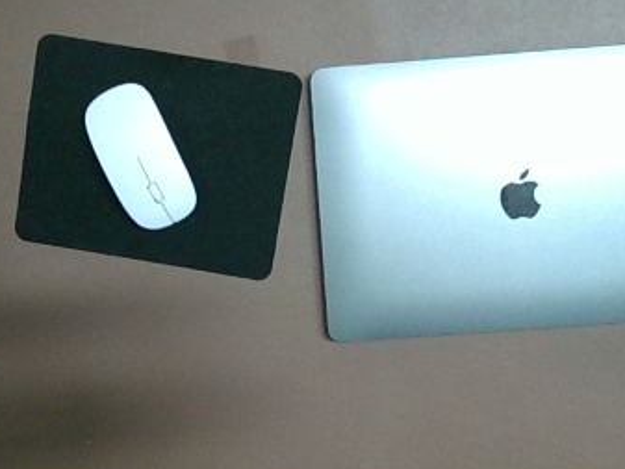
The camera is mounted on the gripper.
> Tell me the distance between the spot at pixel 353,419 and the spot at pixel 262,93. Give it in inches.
10.6
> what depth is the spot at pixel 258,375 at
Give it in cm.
57.4
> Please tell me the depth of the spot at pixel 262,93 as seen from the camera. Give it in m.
0.552
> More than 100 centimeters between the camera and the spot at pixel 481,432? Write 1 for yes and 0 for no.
0
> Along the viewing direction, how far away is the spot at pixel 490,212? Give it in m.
0.559
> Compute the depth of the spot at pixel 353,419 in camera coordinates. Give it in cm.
57.8
